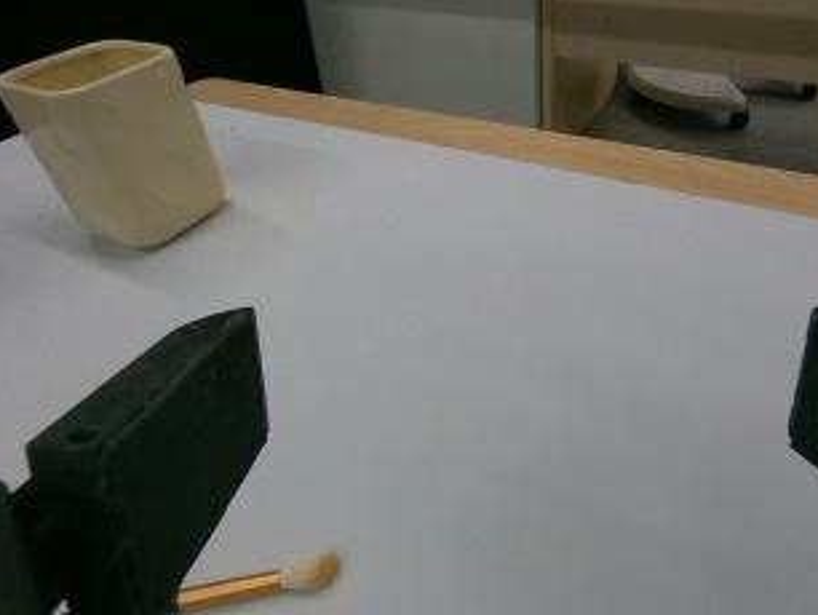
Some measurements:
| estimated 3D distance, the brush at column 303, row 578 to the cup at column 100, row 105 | 28 cm |
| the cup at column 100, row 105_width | 10 cm |
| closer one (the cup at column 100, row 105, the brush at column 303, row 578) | the brush |
